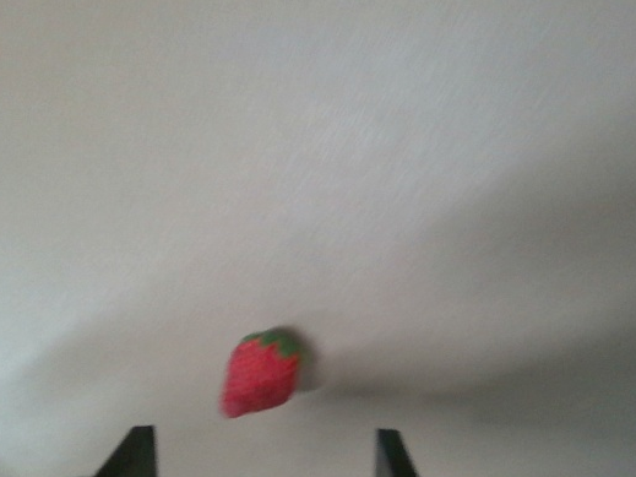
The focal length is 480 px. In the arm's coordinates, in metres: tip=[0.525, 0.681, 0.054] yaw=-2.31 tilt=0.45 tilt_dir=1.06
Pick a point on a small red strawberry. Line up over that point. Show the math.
Small red strawberry: pixel (265, 361)
Going straight down, the gripper lands at: (326, 383)
Gap right in the picture ≈ -0.020 m
Gap up in the picture ≈ 0.016 m
Picture right, in the arm's axes = (cos(yaw), sin(yaw)) = (cos(-2.31), sin(-2.31)) = (-0.674, -0.739)
Picture up, in the arm's axes = (-sin(yaw), cos(yaw)) = (0.739, -0.674)
Move = gap right · picture right + gap up · picture up = -0.020 · (-0.674, -0.739) + 0.016 · (0.739, -0.674) = (0.025, 0.004) m
Goal = tip + move = (0.525, 0.681) + (0.025, 0.004) = (0.550, 0.685) m
Distance to move = √(0.025² + 0.004²) = 0.025 m
Lined up before moving (within 0.02 m)? 0.025 ≥ 0.02, so no
